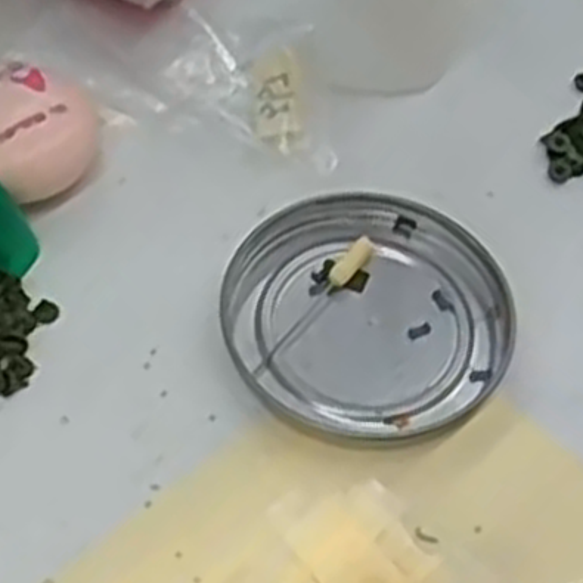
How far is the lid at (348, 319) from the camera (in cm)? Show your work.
Edges: (218, 317), (516, 317)
Actual span ≈ 8.3 cm
Span in pixels = 516 - 218 = 298 px
Focal length ≈ 1150 px
Depth = focal length · actual span / span in pixels = 1150 · 8.3 / 298 = 32.0 cm
